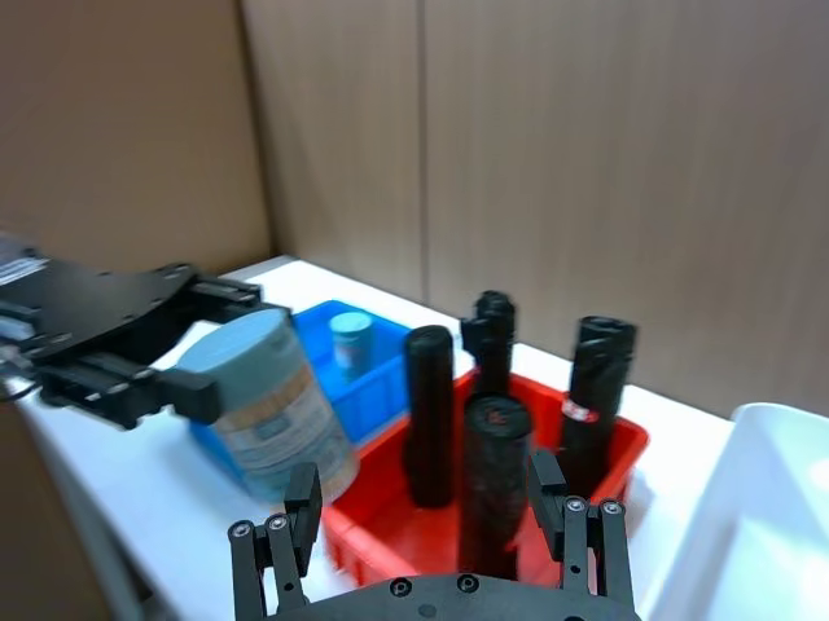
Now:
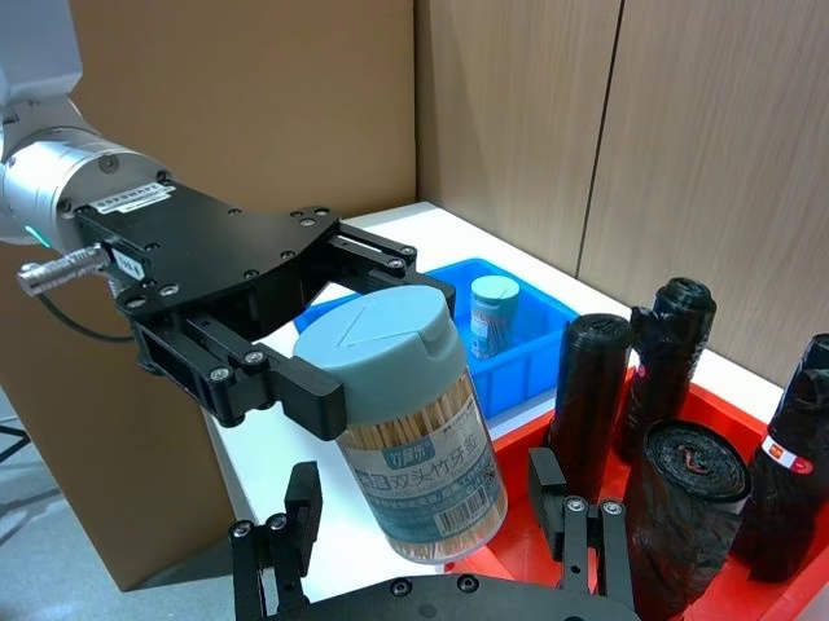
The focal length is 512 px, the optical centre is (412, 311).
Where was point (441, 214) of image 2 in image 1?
[300, 265]
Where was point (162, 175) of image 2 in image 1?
[30, 251]
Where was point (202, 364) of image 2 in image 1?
[102, 383]
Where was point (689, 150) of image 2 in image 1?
[492, 191]
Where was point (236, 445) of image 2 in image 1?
[118, 508]
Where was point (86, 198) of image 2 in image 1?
out of view
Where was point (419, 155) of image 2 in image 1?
[271, 214]
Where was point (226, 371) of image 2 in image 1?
[123, 385]
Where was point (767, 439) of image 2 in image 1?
[567, 403]
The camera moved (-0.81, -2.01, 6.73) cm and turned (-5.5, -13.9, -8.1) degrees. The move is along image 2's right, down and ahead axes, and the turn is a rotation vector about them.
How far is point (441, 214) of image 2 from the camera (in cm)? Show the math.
Match in image 1: (300, 265)
Lens distortion: small
Corrected for the turn = (300, 265) rotated by (5.5, 13.9, 8.1) degrees = (436, 210)
Shift in x = 436 − 441 = -5 px, too small to triangulate
Estimated depth ≈ 91.2 cm
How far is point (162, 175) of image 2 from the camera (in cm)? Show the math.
Match in image 1: (30, 251)
Lens distortion: small
Corrected for the turn = (30, 251) rotated by (5.5, 13.9, 8.1) degrees = (205, 172)
Shift in x = 205 − 162 = 43 px
Pixels from centre = 205 − 412 = -207 px
Depth = (focal length × move right − pixels from centre × move ahead) ÷ shift = (512 × (-0.81) − (-207) × 6.73) ÷ 43 = (-414.72 − (-1393.11)) ÷ 43 = 978.39 ÷ 43 = 22.8 cm
